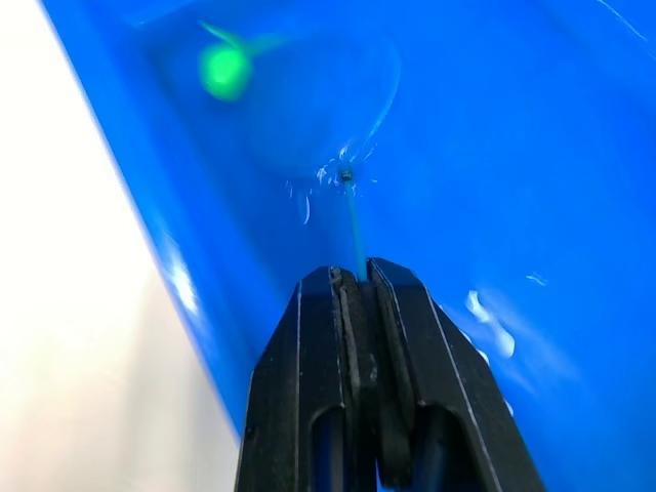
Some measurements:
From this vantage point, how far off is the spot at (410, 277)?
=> Maybe 0.076 m.
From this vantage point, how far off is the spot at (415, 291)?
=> Maybe 0.071 m.
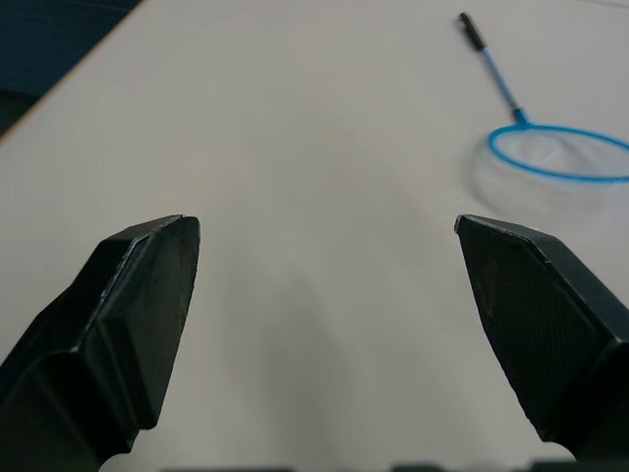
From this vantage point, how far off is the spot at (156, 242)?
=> Maybe 0.073 m.
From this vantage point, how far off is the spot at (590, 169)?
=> Maybe 0.190 m.
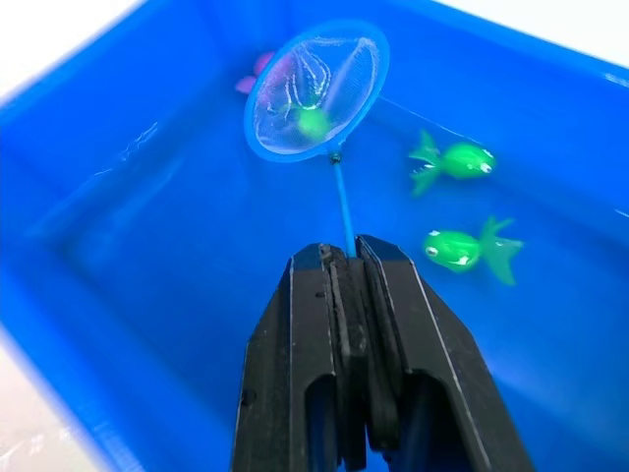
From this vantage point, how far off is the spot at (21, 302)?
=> Maybe 0.132 m.
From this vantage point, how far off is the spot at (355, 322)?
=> Maybe 0.066 m.
